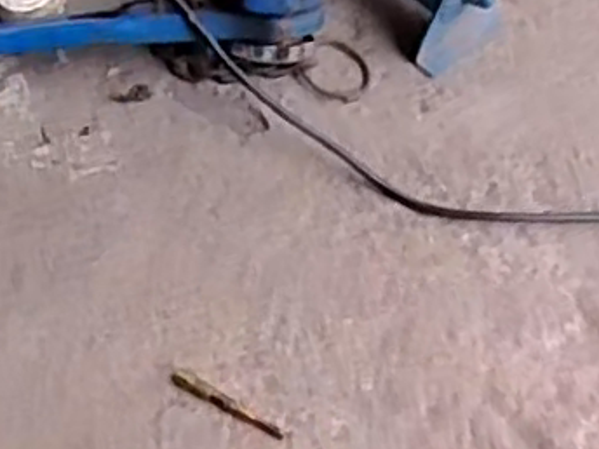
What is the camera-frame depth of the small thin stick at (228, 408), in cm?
68.8
